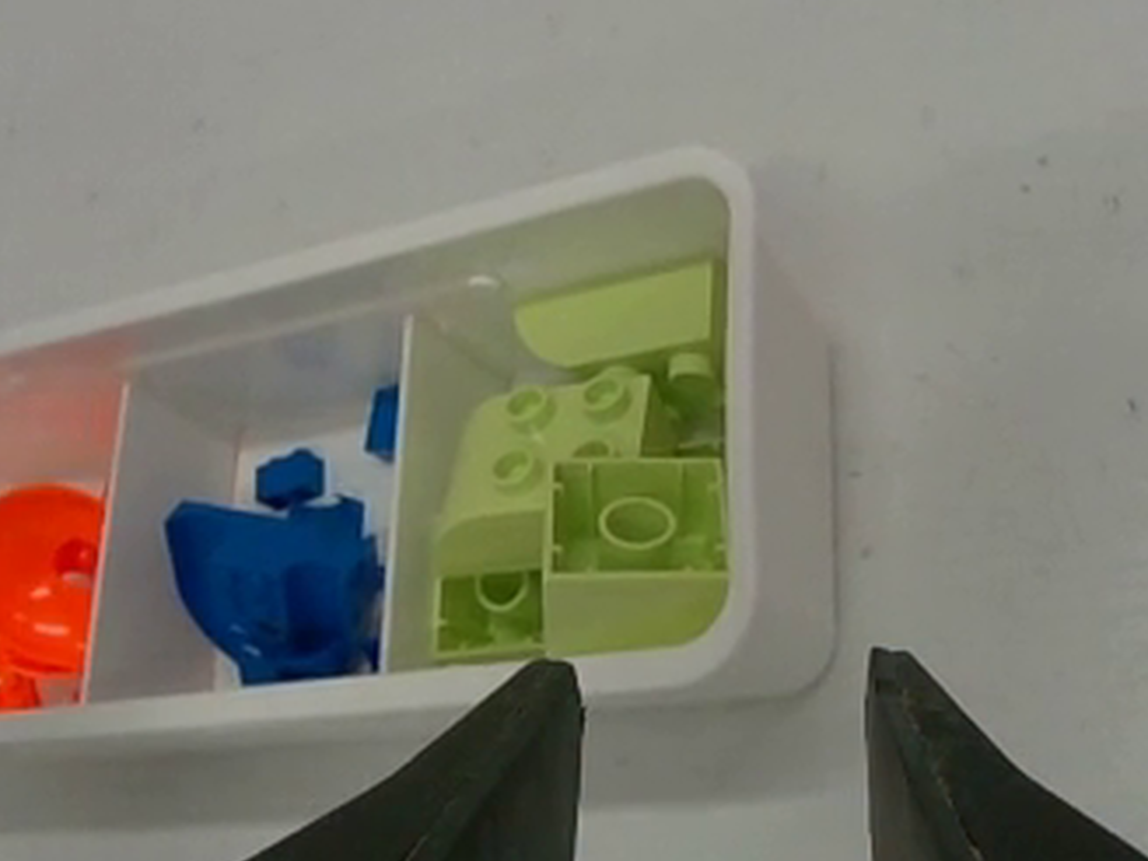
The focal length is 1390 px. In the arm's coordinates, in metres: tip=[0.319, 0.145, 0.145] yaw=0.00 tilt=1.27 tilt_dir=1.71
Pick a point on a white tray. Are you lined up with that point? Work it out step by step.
White tray: at (152, 400)
Spot straight below the gripper: (1039, 825)
Gap right in the picture ≈ -0.198 m
Gap up in the picture ≈ 0.110 m
Picture right, in the arm's axes = (cos(yaw), sin(yaw)) = (cos(0.00), sin(0.00)) = (1.000, 0.000)
Picture up, in the arm's axes = (-sin(yaw), cos(yaw)) = (0.000, 1.000)
Move = gap right * picture right + gap up * picture up = -0.198 * (1.000, 0.000) + 0.110 * (0.000, 1.000) = (-0.198, 0.110) m
Goal = tip + move = (0.319, 0.145) + (-0.198, 0.110) = (0.121, 0.255) m
Distance to move = sqrt((-0.198)^2 + 0.110^2) = 0.227 m
Lined up (within 0.02 m)? 0.227 >= 0.02, so no
